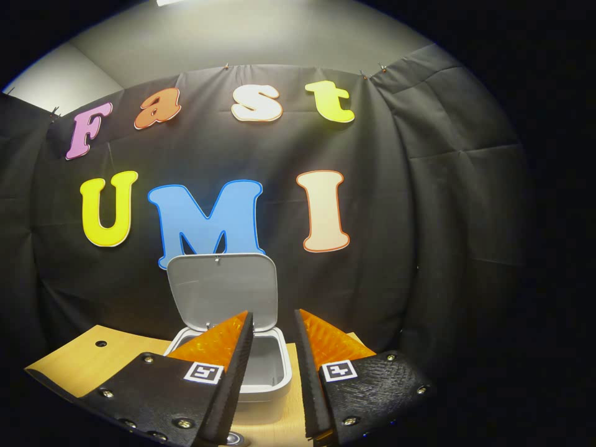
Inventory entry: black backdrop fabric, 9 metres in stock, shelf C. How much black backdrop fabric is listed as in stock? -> The entry lists 9 metres of black backdrop fabric.
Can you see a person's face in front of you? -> No, there is no face in view.
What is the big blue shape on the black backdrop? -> The letter M
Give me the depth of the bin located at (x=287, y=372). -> About 0.204 metres.
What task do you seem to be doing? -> Opening or closing a bin's lid
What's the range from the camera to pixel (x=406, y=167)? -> About 0.698 metres.
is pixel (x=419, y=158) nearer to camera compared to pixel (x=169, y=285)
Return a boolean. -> False
